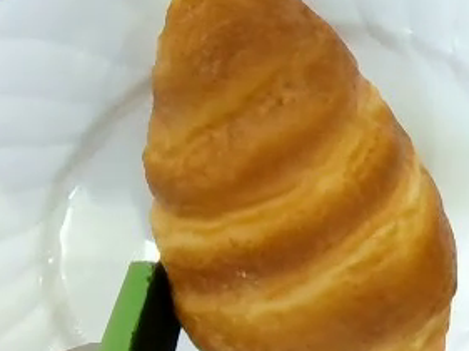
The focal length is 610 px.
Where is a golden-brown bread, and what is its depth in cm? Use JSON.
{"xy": [306, 241], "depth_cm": 12.1}
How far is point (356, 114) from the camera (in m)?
0.124
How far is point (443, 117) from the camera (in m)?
0.162
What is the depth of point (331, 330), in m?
0.123
